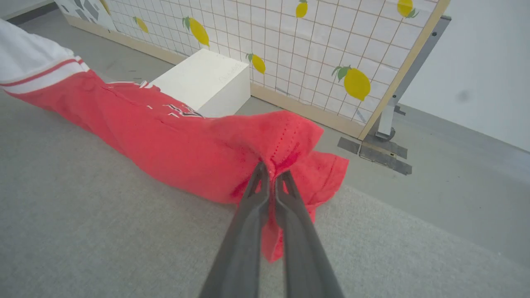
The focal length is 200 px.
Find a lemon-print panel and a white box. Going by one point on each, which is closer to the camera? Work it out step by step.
Lemon-print panel: pixel (331, 41), depth ≈ 56.0 cm
White box: pixel (207, 83), depth ≈ 68.4 cm
Comparison: 56.0 < 68.4
Closer: lemon-print panel
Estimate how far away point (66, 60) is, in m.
0.210
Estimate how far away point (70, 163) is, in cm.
21.7
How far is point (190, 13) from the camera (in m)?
0.721
